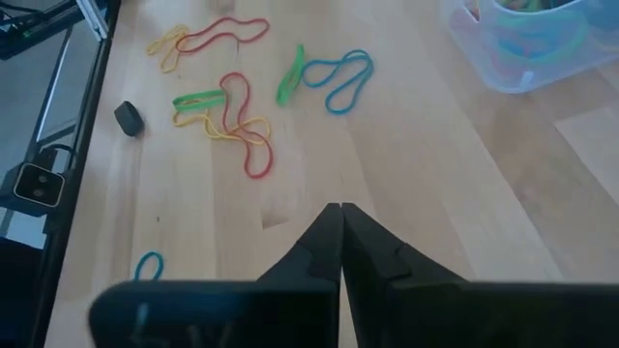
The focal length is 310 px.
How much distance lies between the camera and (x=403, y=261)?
6.7 centimetres

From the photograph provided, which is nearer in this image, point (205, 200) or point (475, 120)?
point (475, 120)

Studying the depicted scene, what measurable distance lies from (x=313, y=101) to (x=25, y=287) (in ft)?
1.15

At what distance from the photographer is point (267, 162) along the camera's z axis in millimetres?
297

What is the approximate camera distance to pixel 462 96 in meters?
0.26

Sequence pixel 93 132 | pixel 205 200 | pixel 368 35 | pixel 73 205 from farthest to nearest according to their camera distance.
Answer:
1. pixel 93 132
2. pixel 73 205
3. pixel 368 35
4. pixel 205 200

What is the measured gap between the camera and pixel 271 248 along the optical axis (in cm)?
25.5

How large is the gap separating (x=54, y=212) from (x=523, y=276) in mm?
448

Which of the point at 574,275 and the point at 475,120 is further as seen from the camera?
the point at 475,120

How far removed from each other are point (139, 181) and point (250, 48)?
204 millimetres

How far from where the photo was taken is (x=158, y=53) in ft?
1.51

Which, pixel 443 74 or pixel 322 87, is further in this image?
pixel 322 87

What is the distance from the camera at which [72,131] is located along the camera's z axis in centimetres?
43.2

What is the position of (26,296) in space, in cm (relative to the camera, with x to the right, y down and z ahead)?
(-28.2, 12.4, 31.4)

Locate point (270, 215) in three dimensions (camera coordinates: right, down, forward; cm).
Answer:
(-3.2, 3.6, 27.0)

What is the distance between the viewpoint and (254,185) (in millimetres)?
290

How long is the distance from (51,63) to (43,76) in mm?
34

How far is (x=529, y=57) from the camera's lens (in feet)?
0.69

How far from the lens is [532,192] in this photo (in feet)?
0.69

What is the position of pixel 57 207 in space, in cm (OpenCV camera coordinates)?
(-28.3, 3.9, 35.3)

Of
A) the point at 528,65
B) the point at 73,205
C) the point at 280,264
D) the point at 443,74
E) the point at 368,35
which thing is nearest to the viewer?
the point at 280,264

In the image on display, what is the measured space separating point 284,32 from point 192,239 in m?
0.26

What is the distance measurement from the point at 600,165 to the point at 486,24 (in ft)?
0.39
